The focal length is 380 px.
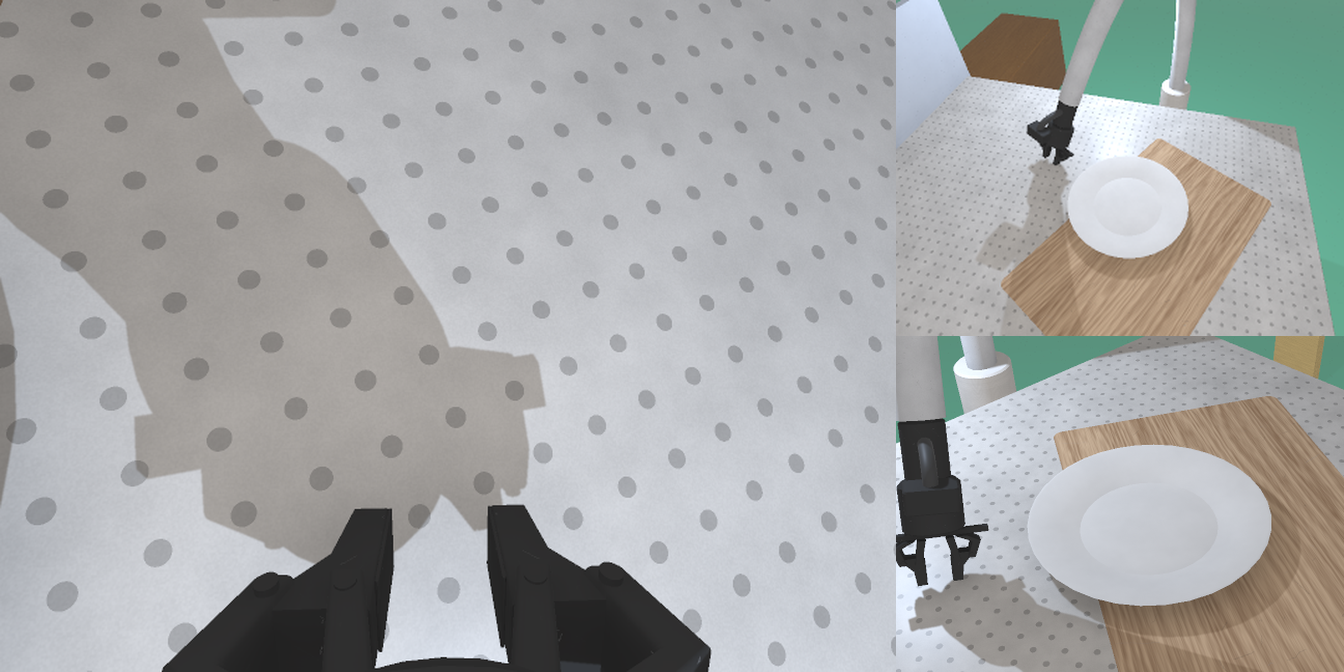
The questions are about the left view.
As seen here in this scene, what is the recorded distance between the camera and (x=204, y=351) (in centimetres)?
11.1

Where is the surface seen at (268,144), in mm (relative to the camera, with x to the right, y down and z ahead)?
(-61, -64, 129)

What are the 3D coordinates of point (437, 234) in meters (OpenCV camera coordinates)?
(-0.004, -0.035, 0.132)

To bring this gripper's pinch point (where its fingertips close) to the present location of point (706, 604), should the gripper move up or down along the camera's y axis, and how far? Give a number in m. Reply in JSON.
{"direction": "down", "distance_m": 0.030}

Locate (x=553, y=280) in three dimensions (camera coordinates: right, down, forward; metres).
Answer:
(0.038, -0.020, 0.136)

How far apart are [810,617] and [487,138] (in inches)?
7.70

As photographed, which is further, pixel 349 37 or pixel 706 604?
pixel 349 37

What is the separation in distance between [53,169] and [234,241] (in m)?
0.06

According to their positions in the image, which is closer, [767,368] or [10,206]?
[10,206]

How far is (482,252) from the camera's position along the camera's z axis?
5.26 inches

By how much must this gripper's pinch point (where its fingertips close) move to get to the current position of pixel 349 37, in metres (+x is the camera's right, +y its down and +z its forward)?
(-0.035, -0.166, 0.043)

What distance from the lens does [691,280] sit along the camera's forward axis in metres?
0.15

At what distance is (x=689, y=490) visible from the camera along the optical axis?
12.6 cm

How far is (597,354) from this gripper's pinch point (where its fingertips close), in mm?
77

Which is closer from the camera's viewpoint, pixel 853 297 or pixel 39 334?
pixel 39 334

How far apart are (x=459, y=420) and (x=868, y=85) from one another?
0.27 meters

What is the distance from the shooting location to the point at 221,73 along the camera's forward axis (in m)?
0.13

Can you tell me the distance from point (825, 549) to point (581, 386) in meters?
0.10

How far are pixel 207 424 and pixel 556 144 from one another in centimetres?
15.5

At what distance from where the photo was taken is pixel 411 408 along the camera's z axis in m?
0.12

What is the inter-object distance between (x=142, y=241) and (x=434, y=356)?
94 millimetres

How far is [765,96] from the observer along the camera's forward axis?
17.8cm

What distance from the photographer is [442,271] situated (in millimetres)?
129

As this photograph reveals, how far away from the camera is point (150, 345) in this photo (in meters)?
0.11

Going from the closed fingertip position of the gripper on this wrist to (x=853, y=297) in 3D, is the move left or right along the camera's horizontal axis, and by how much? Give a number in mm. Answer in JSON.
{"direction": "right", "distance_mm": 169}
